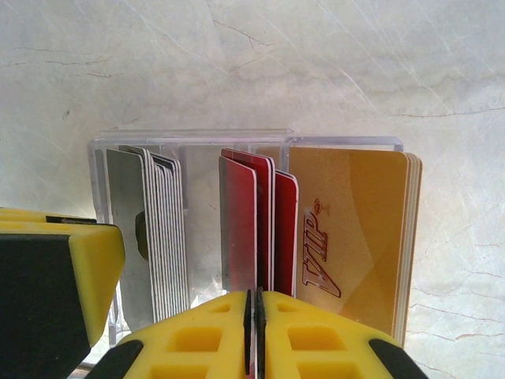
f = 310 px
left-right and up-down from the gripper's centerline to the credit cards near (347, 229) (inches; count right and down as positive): [1.1, -0.8]
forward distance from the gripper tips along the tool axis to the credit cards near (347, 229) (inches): 0.5
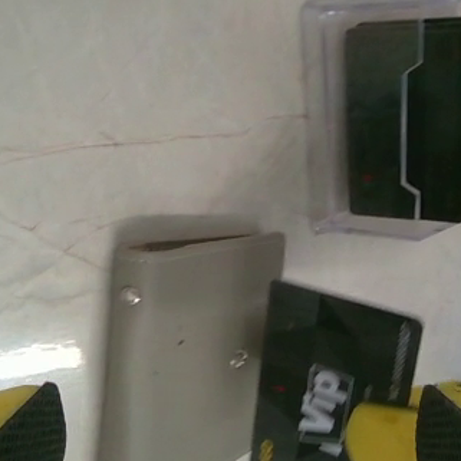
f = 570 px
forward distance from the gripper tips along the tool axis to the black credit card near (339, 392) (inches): 3.1
